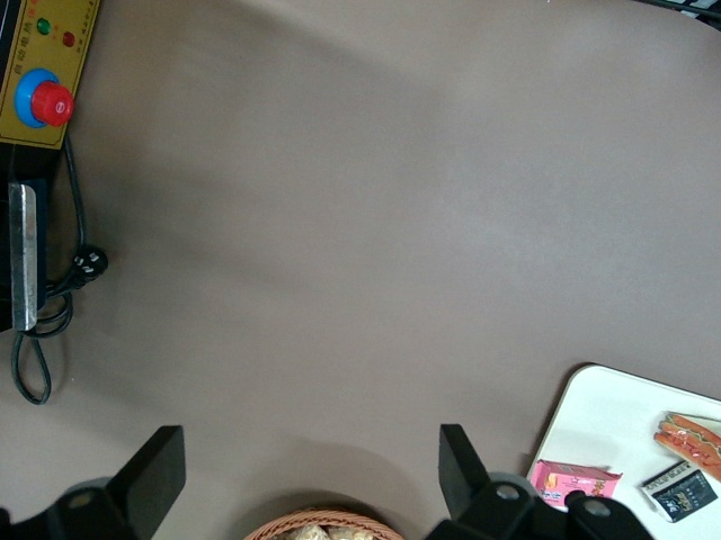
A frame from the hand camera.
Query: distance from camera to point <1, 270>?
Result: 37.7 centimeters.
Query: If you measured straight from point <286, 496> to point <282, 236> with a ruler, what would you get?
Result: 34.2 centimeters.
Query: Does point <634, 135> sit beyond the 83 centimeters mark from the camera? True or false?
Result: False.
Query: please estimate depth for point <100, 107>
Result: 48.9 centimeters.
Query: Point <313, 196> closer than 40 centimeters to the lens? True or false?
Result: False.
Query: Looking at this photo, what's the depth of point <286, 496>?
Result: 57.2 centimeters.
